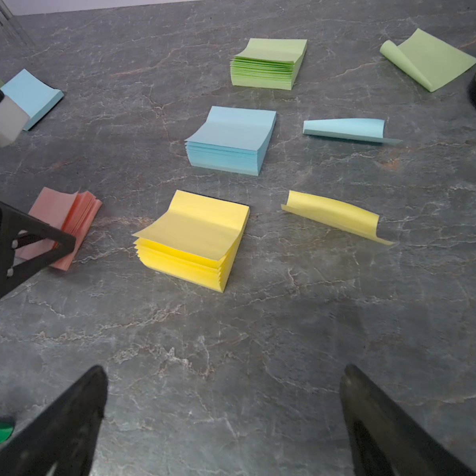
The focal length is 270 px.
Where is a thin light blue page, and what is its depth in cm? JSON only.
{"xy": [357, 129], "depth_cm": 26.3}
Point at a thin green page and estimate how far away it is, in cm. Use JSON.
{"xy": [426, 56], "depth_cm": 29.5}
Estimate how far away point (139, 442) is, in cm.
18.6
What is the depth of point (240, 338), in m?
0.204
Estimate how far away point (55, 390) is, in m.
0.214
